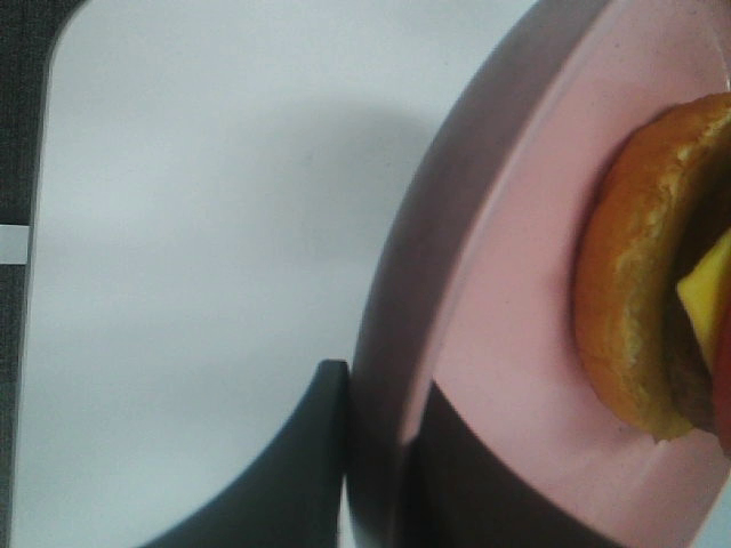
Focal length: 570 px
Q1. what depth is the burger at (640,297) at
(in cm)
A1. Close to 15.2 centimeters.

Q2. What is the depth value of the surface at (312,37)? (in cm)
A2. It's about 26.6 centimeters away.

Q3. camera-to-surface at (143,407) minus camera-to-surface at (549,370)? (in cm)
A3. That's about 10.3 centimeters.

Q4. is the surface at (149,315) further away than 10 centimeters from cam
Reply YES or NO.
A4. YES

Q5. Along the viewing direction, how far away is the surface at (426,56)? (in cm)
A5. 30.8 centimeters from the camera.

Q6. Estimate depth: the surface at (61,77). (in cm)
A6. I'd say 21.3 centimeters.

